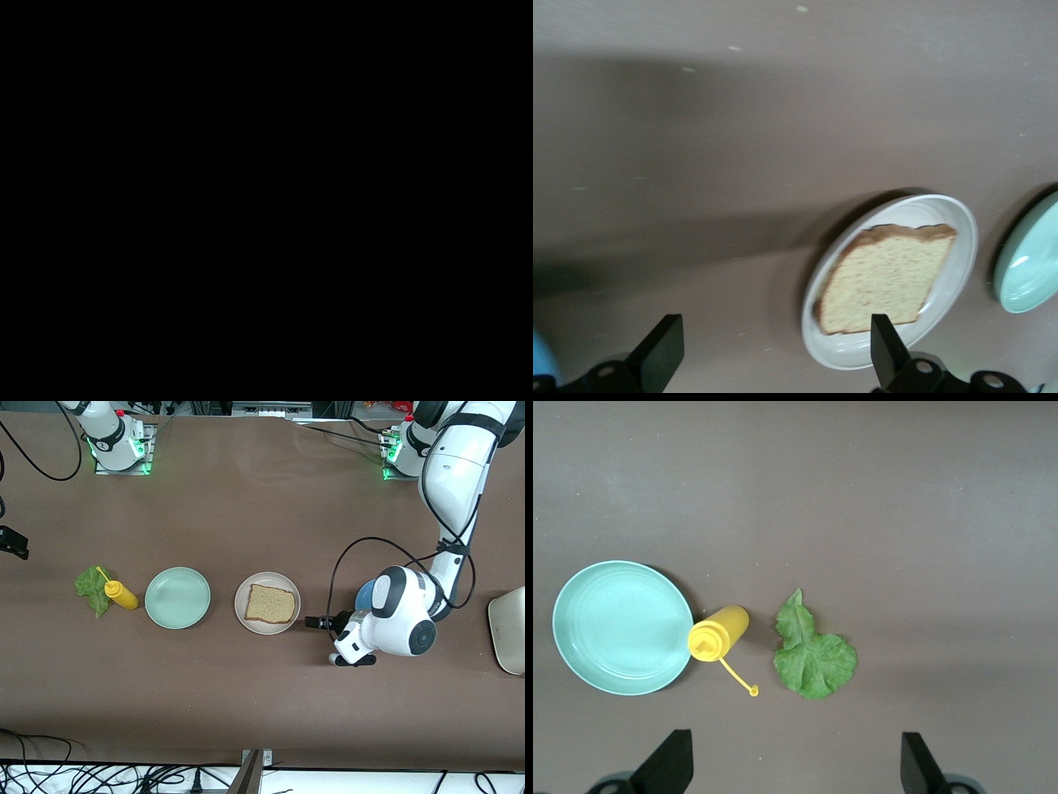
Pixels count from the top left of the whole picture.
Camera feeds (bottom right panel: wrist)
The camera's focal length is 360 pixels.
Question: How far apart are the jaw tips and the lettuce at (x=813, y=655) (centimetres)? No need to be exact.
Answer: 37 centimetres, roughly.

